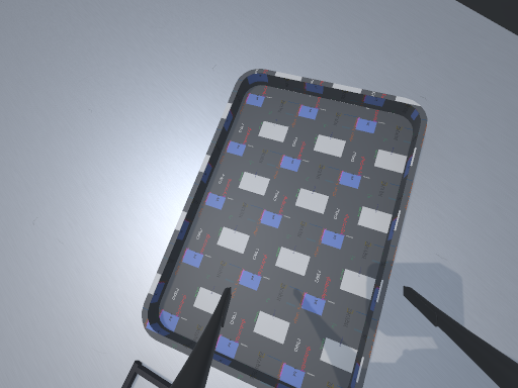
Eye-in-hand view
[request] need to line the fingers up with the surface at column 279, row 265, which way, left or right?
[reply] left
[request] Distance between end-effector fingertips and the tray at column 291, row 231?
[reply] 10.5 cm
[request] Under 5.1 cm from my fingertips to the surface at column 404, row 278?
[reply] no
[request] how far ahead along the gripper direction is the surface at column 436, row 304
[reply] 7.6 cm
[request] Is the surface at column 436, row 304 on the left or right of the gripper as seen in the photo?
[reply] right
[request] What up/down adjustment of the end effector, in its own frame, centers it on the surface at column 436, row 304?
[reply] down 4.4 cm
